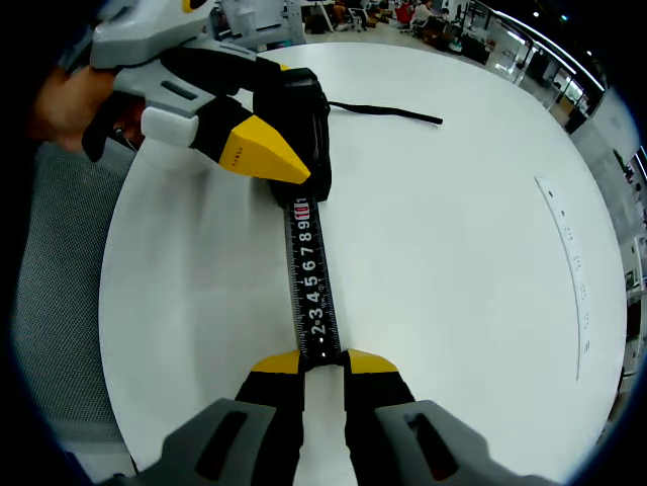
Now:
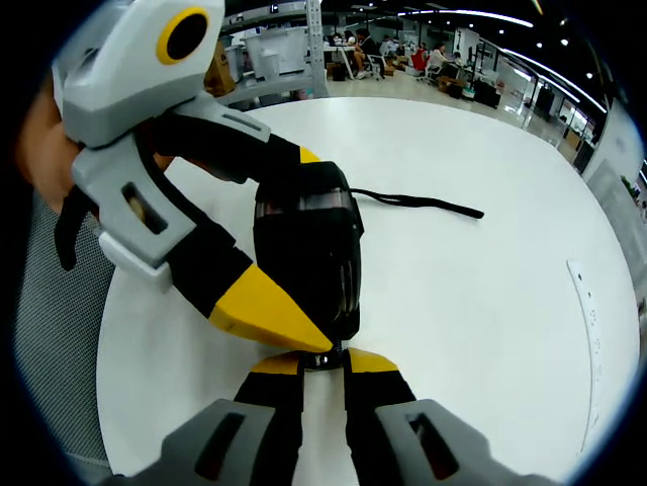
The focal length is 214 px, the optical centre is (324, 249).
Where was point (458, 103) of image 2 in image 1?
[443, 54]
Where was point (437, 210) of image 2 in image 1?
[400, 118]
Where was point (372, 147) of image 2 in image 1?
[344, 77]
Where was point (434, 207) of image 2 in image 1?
[396, 115]
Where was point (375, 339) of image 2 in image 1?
[348, 204]
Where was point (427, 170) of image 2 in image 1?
[393, 93]
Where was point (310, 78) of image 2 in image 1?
[288, 31]
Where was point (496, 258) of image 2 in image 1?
[458, 156]
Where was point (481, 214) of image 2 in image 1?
[440, 120]
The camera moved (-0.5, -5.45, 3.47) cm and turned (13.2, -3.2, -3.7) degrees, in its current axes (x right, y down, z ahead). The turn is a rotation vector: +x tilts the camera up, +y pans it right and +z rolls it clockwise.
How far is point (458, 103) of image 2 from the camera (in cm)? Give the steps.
Same point in image 1: (443, 54)
Lens distortion: too large to triangulate
Depth ≈ 243.7 cm
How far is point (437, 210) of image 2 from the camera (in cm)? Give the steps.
Same point in image 1: (400, 118)
Lens distortion: too large to triangulate
Depth ≈ 18.6 cm
